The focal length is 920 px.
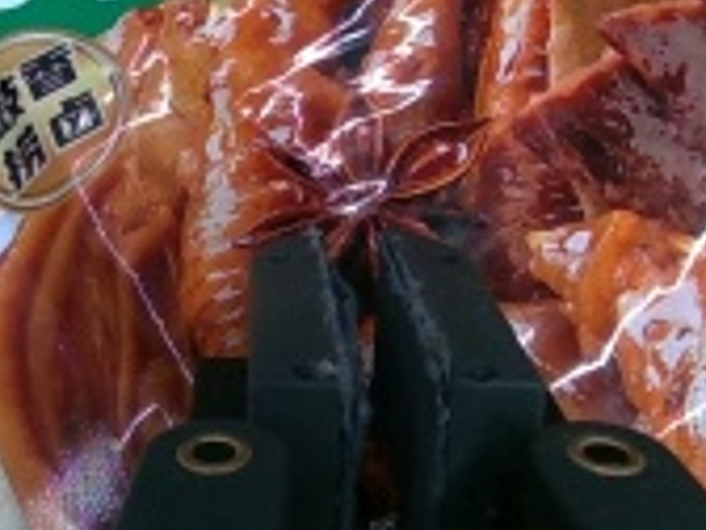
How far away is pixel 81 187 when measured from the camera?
0.371ft

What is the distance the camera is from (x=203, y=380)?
85 millimetres

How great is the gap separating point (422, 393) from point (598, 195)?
49mm

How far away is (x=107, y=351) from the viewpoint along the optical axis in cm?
10.7

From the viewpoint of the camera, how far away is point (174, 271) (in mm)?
108

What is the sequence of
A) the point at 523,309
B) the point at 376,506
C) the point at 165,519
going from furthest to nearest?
the point at 523,309 → the point at 376,506 → the point at 165,519

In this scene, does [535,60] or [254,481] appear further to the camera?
[535,60]

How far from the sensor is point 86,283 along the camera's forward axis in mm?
109

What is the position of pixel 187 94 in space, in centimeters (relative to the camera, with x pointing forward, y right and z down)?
(11.8, -2.2, -2.2)

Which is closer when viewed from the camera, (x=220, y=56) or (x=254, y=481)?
(x=254, y=481)

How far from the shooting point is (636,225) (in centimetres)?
11.3

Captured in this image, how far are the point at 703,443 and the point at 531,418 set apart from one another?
1.72 inches

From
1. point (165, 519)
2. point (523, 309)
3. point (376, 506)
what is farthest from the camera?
point (523, 309)

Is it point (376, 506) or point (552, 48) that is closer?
point (376, 506)

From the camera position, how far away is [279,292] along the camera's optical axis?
8.6 centimetres

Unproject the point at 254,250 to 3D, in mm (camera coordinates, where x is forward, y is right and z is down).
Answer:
(107, -12, -2)

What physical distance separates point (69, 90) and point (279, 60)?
0.028 m

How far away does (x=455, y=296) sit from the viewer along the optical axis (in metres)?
0.084

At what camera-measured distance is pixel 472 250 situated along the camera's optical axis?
0.111 m

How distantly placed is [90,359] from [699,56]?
0.088m

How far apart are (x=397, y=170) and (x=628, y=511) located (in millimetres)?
60

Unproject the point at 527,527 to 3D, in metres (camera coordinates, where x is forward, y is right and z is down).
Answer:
(0.071, 0.013, 0.020)

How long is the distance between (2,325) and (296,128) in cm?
4.5
